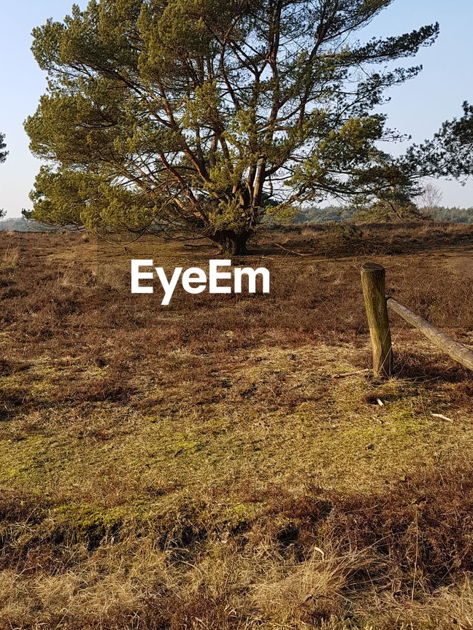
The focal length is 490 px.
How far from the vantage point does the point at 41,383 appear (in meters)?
7.02

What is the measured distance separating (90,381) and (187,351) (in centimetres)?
201

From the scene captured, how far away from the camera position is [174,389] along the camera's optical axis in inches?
269

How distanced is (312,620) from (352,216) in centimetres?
2208

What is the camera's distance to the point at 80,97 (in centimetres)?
1721

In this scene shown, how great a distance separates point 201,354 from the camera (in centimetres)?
845

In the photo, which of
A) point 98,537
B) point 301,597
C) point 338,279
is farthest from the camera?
point 338,279

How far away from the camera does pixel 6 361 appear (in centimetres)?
781

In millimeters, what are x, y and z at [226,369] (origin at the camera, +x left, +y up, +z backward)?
(166, -812, -7586)

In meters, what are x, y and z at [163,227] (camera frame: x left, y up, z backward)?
(3.05, 3.62, -19.82)

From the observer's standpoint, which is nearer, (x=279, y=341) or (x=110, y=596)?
(x=110, y=596)

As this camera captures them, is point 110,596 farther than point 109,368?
No

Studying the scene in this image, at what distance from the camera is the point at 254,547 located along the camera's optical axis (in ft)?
11.7

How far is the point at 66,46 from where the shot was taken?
16.3 metres

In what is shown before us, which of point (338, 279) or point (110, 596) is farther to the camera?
point (338, 279)

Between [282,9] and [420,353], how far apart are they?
15886 mm

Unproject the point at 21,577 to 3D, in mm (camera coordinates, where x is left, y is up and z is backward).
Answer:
(1424, -1726, -3287)

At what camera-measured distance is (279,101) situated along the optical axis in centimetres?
1714

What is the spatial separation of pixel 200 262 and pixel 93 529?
15532 millimetres

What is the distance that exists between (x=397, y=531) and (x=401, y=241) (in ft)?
72.3

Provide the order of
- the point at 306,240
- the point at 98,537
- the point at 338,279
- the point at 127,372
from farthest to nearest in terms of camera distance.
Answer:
the point at 306,240, the point at 338,279, the point at 127,372, the point at 98,537

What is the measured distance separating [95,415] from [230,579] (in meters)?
3.25

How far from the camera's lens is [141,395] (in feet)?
21.7
